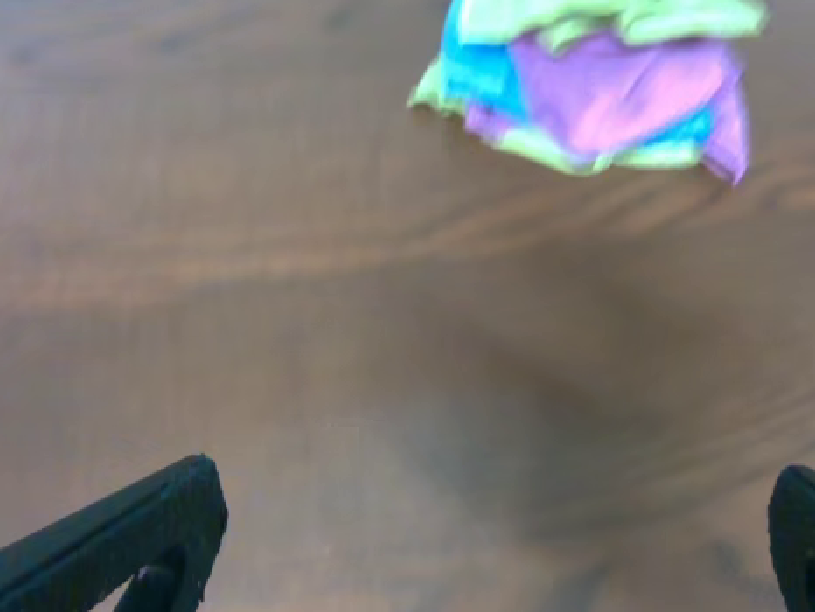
Where would you grab the lime-green cloth at (x=654, y=13), its right or left side, to pull it out toward the nearest side edge of the image? -> Right.
If the robot shifts sideways to the camera's left, does it go away from or toward the lime-green cloth at (x=654, y=13)? -> Away from.
